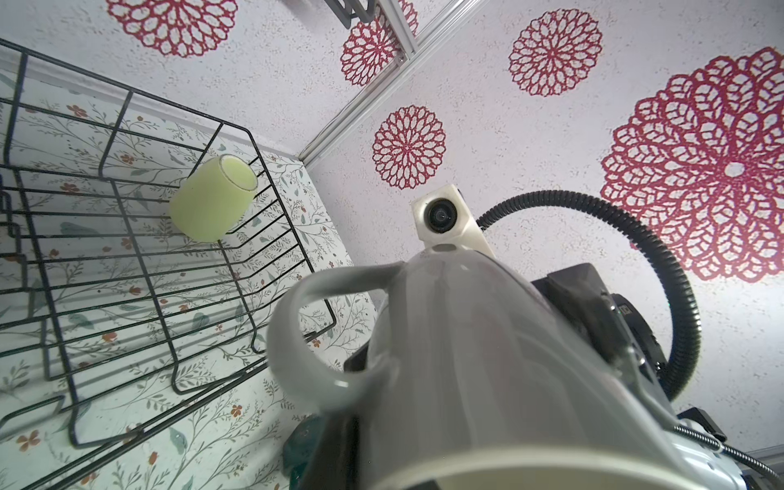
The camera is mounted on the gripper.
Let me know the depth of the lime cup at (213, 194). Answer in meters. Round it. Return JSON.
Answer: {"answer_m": 0.36}
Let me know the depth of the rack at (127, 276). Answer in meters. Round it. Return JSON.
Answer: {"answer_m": 0.32}
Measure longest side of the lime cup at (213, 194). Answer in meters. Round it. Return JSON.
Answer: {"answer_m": 0.13}
